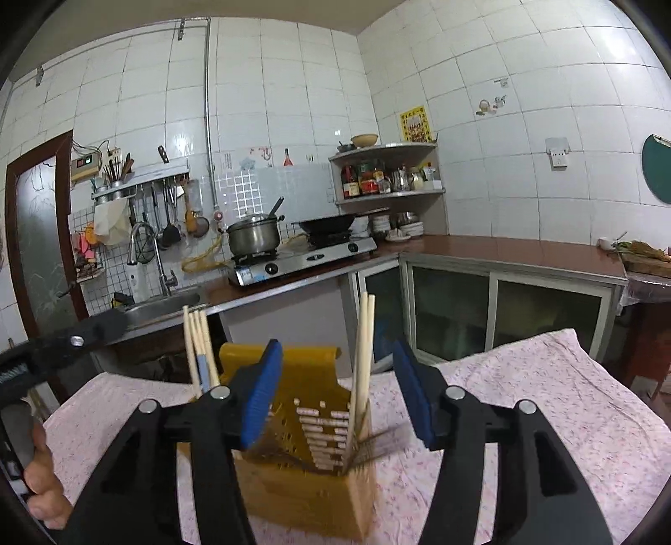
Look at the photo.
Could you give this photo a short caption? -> Gripper view of a tiled kitchen
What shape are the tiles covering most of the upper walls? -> Most of the wall tiles are roughly square.
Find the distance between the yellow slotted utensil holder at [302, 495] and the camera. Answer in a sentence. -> I'd estimate 0.12 m.
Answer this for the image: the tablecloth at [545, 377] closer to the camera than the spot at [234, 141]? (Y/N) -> Y
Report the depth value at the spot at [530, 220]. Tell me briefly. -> 1.14 m.
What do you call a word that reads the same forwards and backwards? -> A palindrome
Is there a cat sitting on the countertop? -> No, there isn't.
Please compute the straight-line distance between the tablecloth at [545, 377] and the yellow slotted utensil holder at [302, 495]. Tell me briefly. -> approx 0.36 m
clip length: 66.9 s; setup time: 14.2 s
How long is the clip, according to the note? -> 66.9 s
